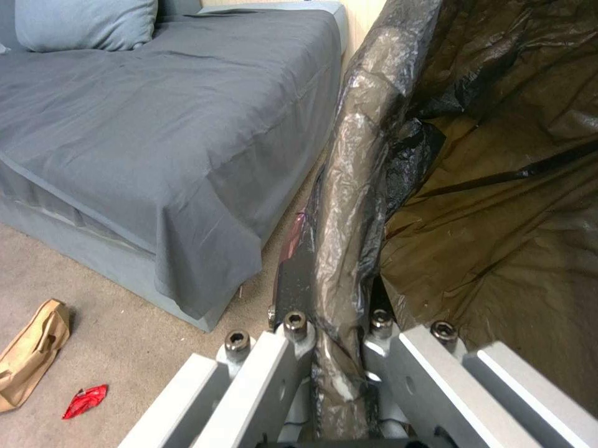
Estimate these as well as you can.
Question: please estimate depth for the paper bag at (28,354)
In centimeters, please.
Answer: 56.1 centimeters

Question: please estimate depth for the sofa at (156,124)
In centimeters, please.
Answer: 50.5 centimeters

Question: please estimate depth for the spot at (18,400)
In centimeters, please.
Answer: 54.1 centimeters

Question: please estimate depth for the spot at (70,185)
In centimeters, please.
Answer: 46.0 centimeters

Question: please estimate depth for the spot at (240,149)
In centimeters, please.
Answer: 48.1 centimeters

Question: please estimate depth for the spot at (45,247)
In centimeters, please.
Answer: 80.5 centimeters

